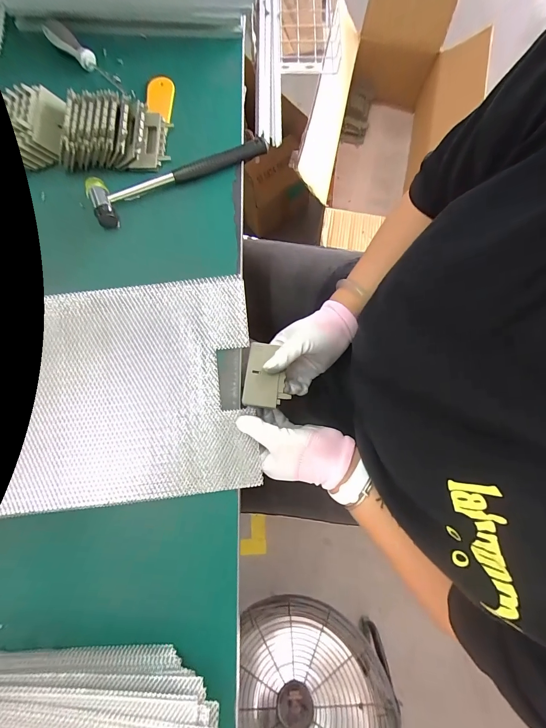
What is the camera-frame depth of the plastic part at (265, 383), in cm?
40.0
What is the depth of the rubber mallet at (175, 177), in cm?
42.8
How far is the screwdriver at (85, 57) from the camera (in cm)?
46.0
